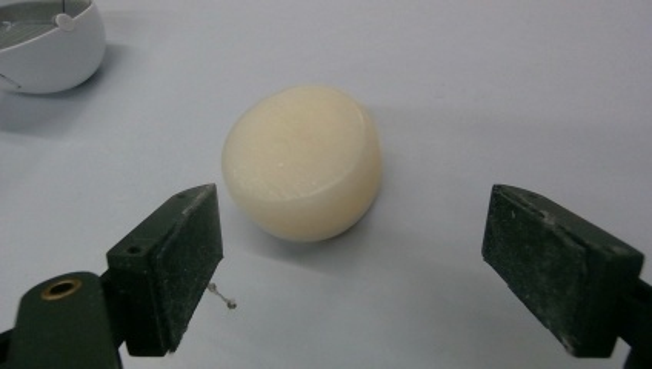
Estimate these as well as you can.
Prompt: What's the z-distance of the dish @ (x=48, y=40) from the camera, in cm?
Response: 20.2 centimeters

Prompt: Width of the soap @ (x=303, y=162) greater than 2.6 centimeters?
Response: yes

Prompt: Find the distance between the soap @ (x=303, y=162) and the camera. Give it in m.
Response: 0.125 meters

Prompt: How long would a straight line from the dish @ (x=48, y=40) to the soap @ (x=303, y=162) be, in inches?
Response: 7.7 inches

